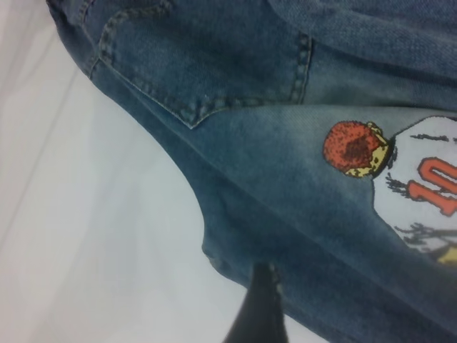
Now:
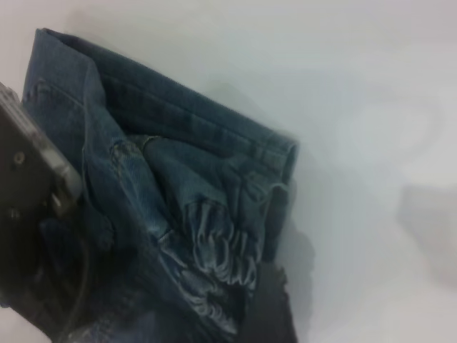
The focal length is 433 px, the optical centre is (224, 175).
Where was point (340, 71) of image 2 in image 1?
out of view
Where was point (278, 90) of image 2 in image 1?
out of view
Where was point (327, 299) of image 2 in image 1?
out of view
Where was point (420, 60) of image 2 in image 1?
out of view
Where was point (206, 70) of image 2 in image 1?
out of view
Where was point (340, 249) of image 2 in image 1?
out of view
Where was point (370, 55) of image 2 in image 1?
out of view
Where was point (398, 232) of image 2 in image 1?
out of view
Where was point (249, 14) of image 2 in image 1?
out of view
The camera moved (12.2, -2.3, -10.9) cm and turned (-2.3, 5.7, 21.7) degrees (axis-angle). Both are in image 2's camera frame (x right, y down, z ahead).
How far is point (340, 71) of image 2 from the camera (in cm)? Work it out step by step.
Match in image 1: out of view, so can't triangulate
Depth ≈ 27.1 cm
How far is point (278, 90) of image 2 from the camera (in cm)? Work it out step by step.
Match in image 1: out of view, so can't triangulate
Depth ≈ 29.2 cm
